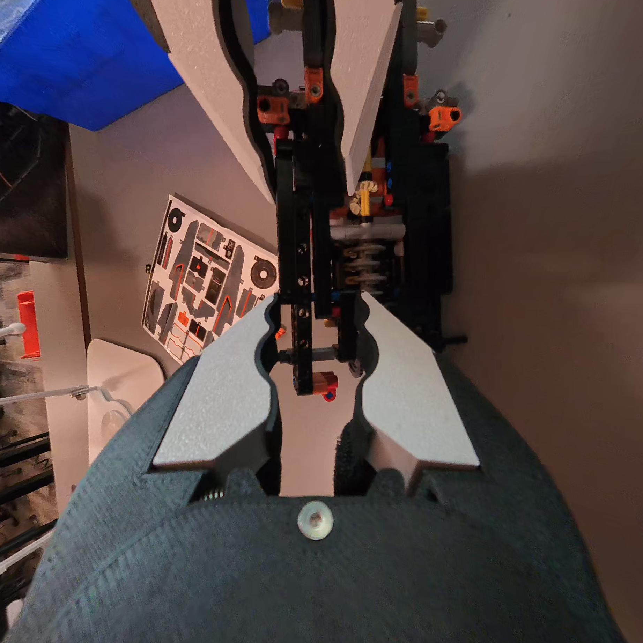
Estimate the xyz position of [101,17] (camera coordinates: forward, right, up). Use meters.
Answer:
(0.195, -0.152, 0.209)

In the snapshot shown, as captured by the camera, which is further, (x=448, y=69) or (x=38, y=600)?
(x=448, y=69)

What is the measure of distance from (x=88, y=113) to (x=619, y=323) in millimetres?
484

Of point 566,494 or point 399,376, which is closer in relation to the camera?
point 399,376

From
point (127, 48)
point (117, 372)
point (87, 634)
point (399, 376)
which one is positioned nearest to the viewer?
point (87, 634)

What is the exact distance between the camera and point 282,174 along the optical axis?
5.30 inches

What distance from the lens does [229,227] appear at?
0.833 feet

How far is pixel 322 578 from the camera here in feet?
0.138

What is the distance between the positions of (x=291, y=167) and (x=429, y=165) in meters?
0.073

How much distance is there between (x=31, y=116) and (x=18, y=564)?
14.225 feet

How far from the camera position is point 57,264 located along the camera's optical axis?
0.413 meters

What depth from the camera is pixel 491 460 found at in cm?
6.2

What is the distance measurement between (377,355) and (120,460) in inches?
2.89

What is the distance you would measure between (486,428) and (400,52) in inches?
6.57

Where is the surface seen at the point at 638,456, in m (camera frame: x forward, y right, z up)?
(0.141, 0.158, -0.067)

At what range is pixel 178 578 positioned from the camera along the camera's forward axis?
0.042 m

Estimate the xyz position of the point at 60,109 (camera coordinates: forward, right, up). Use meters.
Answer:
(0.291, -0.270, 0.219)

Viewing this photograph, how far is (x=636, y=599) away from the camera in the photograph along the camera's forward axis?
0.473 feet

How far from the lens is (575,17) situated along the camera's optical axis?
14.1cm

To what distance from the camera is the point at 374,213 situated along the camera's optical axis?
0.508 ft

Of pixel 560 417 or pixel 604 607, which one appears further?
pixel 560 417

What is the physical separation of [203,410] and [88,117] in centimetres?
40.9

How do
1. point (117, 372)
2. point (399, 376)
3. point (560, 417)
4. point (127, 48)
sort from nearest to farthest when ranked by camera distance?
point (399, 376) → point (560, 417) → point (127, 48) → point (117, 372)
